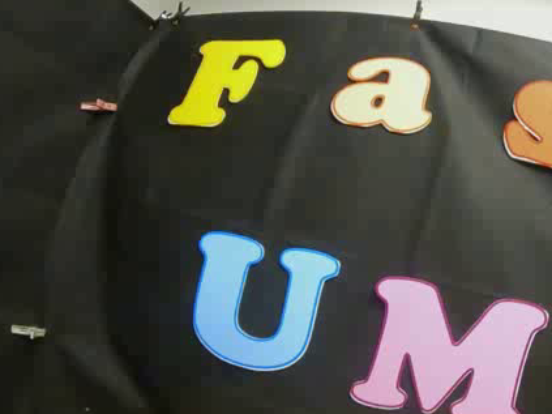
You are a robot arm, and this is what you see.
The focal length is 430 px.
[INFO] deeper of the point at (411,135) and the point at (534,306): The point at (411,135)
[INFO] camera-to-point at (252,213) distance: 972 mm
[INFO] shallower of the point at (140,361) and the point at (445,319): The point at (445,319)
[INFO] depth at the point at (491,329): 711 mm
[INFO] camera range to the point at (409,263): 814 mm
